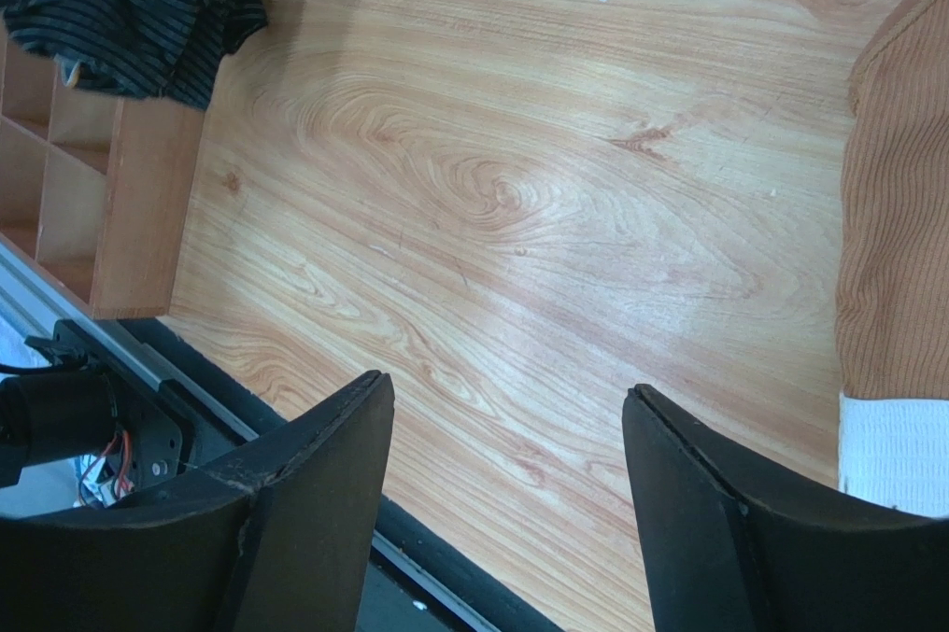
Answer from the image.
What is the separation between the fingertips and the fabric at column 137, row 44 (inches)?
9.6

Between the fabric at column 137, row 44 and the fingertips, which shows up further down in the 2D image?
the fingertips

